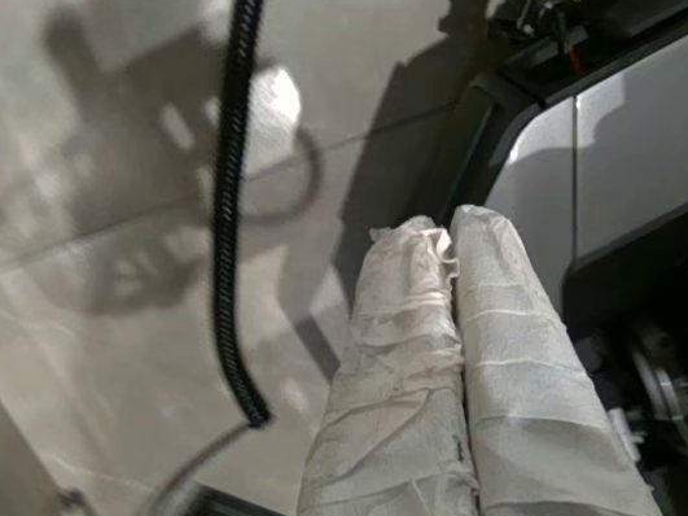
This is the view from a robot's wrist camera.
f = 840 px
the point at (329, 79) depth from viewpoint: 0.646m
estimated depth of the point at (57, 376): 0.722m
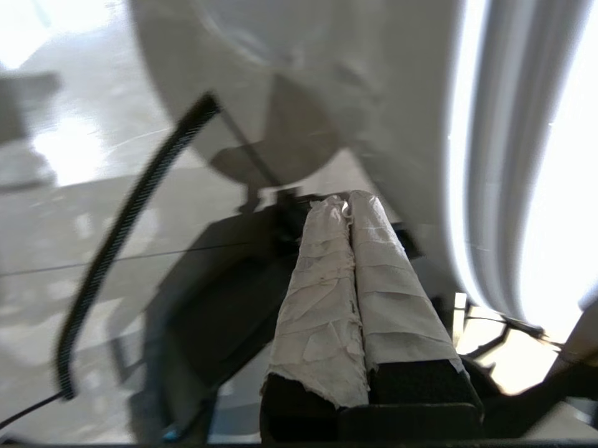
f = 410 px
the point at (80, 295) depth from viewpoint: 0.558m
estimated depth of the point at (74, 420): 0.644m
